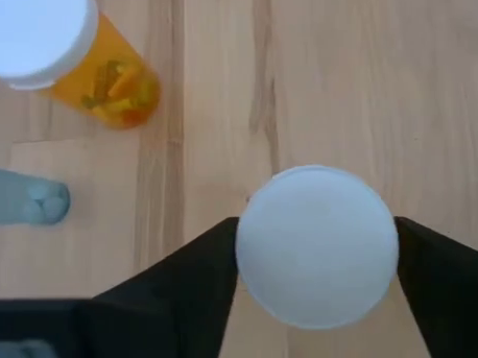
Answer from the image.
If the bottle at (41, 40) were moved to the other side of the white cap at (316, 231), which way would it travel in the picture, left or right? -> Right
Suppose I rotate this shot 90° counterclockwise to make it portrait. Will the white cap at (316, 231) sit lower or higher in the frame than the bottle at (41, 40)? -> Higher
